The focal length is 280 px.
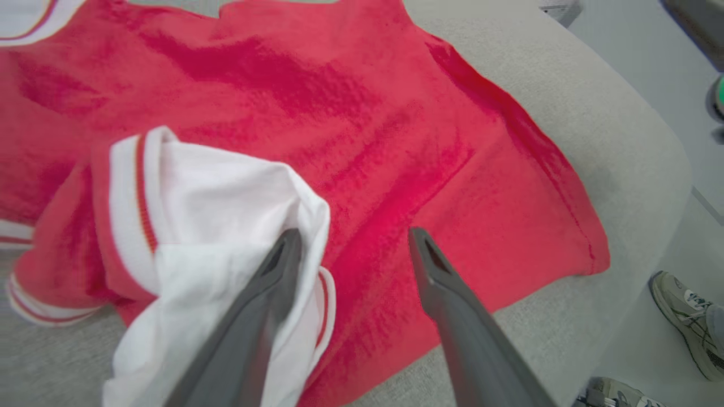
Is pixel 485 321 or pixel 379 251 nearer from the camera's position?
pixel 485 321

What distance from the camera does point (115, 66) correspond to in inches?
6.39

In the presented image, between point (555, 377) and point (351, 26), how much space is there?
25.5 centimetres

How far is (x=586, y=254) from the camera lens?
0.604 ft

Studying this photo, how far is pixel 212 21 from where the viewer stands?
18.5cm

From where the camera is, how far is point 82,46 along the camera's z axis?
0.159 meters

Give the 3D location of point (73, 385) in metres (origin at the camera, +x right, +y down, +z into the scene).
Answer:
(-0.111, 0.065, 0.098)

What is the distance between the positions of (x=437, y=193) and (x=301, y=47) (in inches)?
5.00

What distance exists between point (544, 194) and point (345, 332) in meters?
0.170

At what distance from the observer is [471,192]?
18.1 centimetres

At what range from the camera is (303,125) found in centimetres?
16.8

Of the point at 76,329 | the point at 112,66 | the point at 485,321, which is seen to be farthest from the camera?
the point at 112,66

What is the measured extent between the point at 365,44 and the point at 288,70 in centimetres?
6.2

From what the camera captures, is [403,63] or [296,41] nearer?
[296,41]

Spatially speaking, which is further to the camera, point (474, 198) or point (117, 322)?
point (474, 198)

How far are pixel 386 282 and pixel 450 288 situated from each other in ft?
0.235

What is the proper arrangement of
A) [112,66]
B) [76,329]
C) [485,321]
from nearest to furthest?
[485,321] → [76,329] → [112,66]

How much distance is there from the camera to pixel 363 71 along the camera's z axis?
0.185 m

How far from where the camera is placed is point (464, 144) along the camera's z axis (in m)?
0.196

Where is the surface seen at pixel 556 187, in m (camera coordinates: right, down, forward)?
(0.143, -0.021, 0.201)

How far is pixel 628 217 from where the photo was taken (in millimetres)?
219

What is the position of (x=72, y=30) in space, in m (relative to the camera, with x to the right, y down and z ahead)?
(-0.184, -0.118, 0.160)

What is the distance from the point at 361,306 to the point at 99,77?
20.4 centimetres
